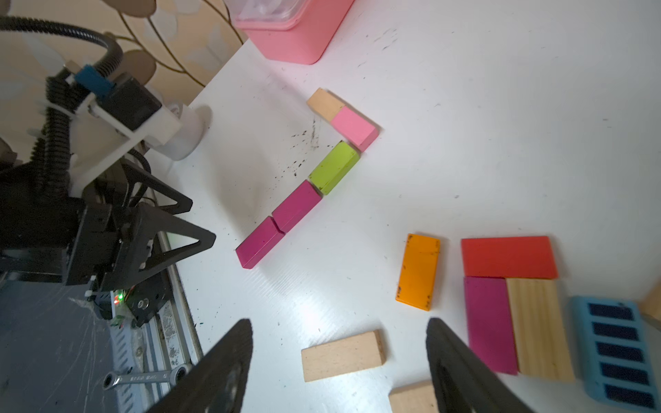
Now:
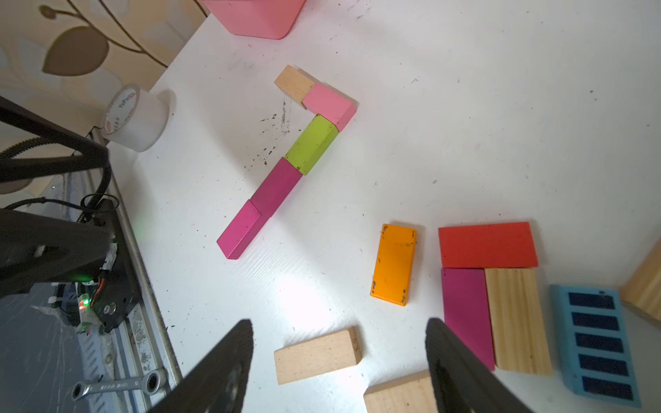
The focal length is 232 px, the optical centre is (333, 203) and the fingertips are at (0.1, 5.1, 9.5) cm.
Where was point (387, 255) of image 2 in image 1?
[412, 263]
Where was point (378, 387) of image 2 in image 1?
[402, 388]
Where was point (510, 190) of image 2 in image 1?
[529, 207]
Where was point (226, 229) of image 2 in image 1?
[244, 240]
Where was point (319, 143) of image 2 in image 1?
[342, 167]
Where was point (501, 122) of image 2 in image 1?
[518, 144]
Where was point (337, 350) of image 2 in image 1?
[363, 351]
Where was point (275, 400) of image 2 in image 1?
[300, 398]
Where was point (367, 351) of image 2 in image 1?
[391, 354]
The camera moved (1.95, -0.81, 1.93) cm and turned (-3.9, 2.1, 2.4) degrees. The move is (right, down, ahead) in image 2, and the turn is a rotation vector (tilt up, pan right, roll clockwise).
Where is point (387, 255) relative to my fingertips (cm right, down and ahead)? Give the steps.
Match in image 1: (412, 263)
Lens distortion: small
Corrected for the turn = (412, 263) rotated by (3.9, -2.1, -2.4) degrees = (404, 243)
Disparity in x = 404 - 387 = 17 px
Pixels from centre = 404 - 333 = 71 px
Depth = (focal length × move right - pixels from centre × move ahead) / disparity = (232 × 1.95 - 71 × 1.93) / 17 = (452.4 - 137.03) / 17 = 315.37 / 17 = 18.6 cm
Right of the camera ≈ 4.3 cm
Down from the camera ≈ 3.9 cm
From the fingertips = (right, down, depth) - fingertips = (4.3, 3.9, 18.6) - (0.1, 5.1, 9.5) = (4.2, -1.2, 9.1) cm
Is that point where the fingertips would close? no
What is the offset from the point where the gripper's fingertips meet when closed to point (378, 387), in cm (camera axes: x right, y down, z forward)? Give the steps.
Match in image 1: (402, 388)
Lens distortion: small
Corrected for the turn = (402, 388) rotated by (3.9, -2.1, -2.4) degrees = (397, 359)
Disparity in y = 359 - 387 = -28 px
Pixels from centre = 359 - 203 = 156 px
Depth = (focal length × move down - pixels from centre × move ahead) / disparity = (232 × (-0.81) - 156 × 1.93) / (-28) = (-187.92 - 301.08) / (-28) = -489 / (-28) = 17.5 cm
Right of the camera ≈ 3.4 cm
Down from the camera ≈ 13.0 cm
From the fingertips = (right, down, depth) - fingertips = (3.4, 13.0, 17.5) - (0.1, 5.1, 9.5) = (3.3, 7.9, 8.0) cm
Is that point where the fingertips would close? no
